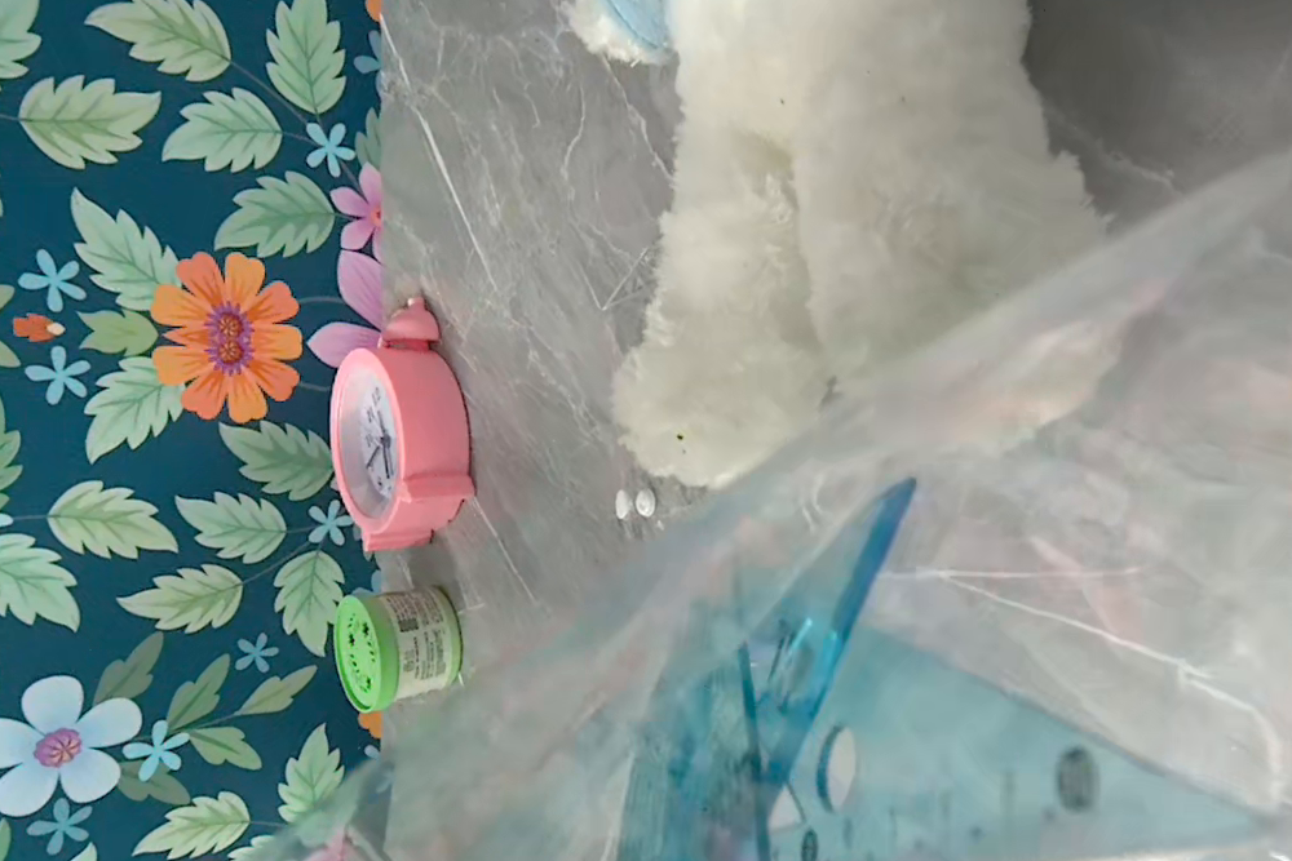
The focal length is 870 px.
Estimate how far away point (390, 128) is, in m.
0.55
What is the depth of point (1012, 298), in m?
0.17
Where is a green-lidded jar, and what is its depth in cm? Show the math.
Pixel: (394, 649)
Endpoints: (336, 657), (463, 641)
Size in pixels = √((463 - 336)² + (657 - 641)²) = 128 px
Physical size ≈ 7.9 cm
Depth = focal length × physical size / size in pixels = 870 × 7.9 / 128 = 53.7 cm
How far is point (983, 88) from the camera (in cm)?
19.4
